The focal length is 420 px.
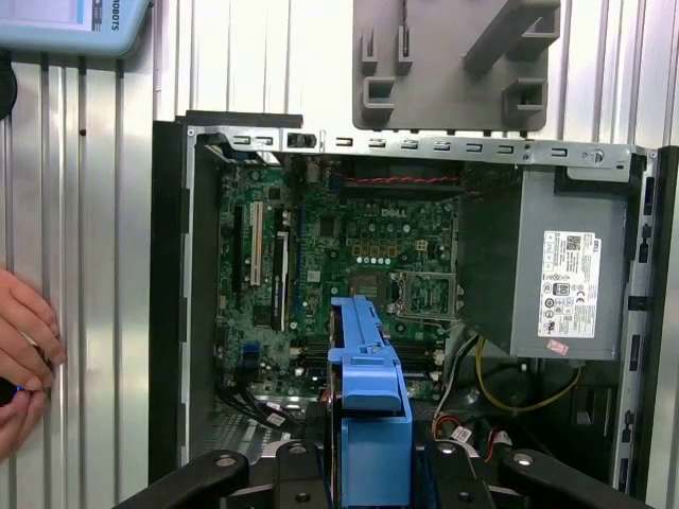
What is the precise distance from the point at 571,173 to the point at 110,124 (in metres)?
0.447

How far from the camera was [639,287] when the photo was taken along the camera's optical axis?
0.296m

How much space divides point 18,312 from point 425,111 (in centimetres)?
47.6

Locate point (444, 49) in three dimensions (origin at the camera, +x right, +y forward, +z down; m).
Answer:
(0.113, 0.441, -0.222)

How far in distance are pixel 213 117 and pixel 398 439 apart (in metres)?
0.257

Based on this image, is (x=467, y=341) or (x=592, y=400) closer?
(x=592, y=400)

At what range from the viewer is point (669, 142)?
459mm

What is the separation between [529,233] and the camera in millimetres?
303

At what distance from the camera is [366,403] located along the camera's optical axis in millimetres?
127

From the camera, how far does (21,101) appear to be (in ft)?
1.475

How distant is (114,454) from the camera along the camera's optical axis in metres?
0.473

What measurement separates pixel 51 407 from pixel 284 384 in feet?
0.886

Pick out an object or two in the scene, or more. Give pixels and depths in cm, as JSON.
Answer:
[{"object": "grey power supply box", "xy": [557, 266], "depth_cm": 30.5}]

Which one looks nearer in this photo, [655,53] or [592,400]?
[592,400]

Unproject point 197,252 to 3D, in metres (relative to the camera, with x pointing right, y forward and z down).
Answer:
(-0.105, 0.316, -0.005)

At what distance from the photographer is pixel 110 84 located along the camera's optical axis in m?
0.449

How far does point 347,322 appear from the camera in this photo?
0.667 feet

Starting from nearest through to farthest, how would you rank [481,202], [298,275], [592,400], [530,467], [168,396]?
[530,467] → [168,396] → [592,400] → [481,202] → [298,275]
